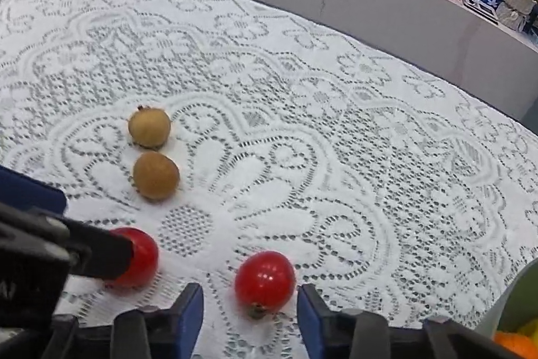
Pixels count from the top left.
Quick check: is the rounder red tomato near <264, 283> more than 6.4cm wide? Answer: no
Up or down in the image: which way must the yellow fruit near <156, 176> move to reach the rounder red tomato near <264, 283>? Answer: down
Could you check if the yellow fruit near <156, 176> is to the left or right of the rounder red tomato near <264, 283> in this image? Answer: left
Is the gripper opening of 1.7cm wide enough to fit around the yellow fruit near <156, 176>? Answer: no
